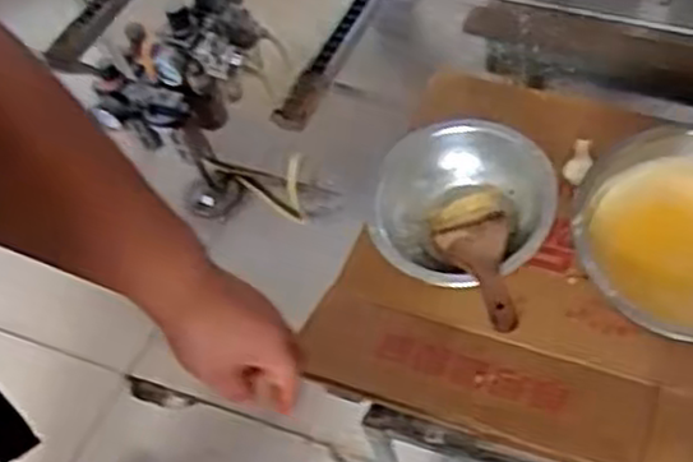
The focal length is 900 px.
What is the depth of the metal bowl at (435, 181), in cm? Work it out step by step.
Edge pixels: (372, 207), (557, 207)
Real span across the line of sight ≈ 18.6 cm
Apparent span = 557 - 372 = 185 px
Depth = focal length * real span / apparent span = 900 * 18.6 / 185 = 90.5 cm
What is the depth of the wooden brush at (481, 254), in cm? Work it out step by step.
Edge pixels: (488, 187), (499, 332)
Real span across the line of sight ≈ 13.7 cm
Apparent span = sqrt((499 - 488)^2 + (332 - 187)^2) = 145 px
Depth = focal length * real span / apparent span = 900 * 13.7 / 145 = 85.0 cm
